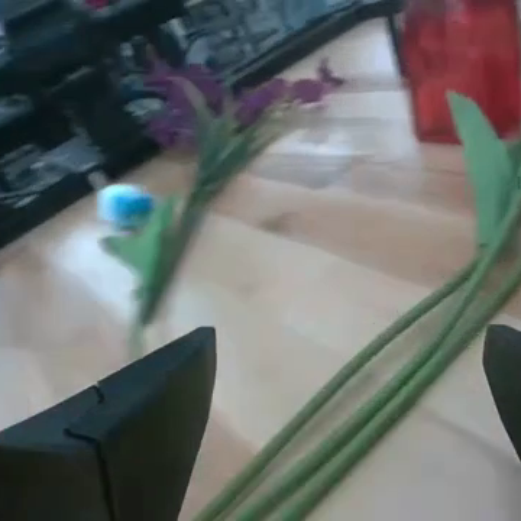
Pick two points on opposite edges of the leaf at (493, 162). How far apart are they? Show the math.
Real size ≈ 1.7 cm
Edges: (467, 169), (509, 159)
Size in pixels = √((509 - 467)² + (169 - 159)²) = 43 px
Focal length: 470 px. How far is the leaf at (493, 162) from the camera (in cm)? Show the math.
Distance = focal length × real size / size in pixels = 470 × 1.7 / 43 = 18.6 cm
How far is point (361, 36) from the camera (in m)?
0.557
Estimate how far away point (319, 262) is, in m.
0.221
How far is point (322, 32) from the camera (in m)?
0.601
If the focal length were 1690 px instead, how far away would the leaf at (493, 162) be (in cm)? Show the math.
Distance = focal length × real size / size in pixels = 1690 × 1.7 / 43 = 66.8 cm
